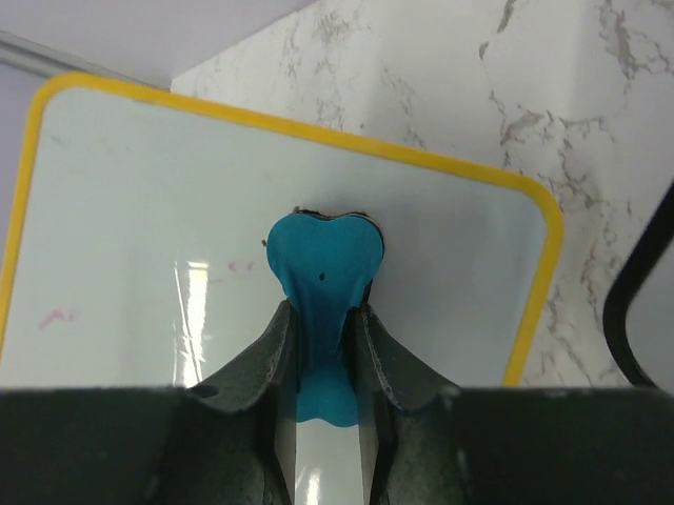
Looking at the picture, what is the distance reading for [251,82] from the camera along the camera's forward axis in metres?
0.367

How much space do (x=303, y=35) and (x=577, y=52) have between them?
21.0 centimetres

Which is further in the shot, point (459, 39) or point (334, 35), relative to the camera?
point (334, 35)

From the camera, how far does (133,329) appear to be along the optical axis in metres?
0.171

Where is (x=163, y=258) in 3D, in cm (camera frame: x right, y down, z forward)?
(-6.9, 0.2, 16.4)

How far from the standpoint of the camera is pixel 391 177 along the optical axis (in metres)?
0.149

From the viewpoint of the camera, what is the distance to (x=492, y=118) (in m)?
0.191

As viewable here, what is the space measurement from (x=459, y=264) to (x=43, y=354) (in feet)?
0.573

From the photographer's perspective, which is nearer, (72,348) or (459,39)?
(72,348)

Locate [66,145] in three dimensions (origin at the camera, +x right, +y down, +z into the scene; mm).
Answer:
(-106, -43, 161)

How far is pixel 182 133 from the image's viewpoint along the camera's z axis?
0.509 feet

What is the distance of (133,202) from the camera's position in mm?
163

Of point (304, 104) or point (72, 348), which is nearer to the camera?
point (72, 348)

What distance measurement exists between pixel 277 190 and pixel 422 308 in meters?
0.071

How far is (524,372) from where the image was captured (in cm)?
16.8

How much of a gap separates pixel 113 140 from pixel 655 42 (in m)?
0.205

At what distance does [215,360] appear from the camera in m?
0.170

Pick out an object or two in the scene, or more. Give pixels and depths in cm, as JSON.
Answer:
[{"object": "blue eraser", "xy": [321, 251], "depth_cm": 12.7}]
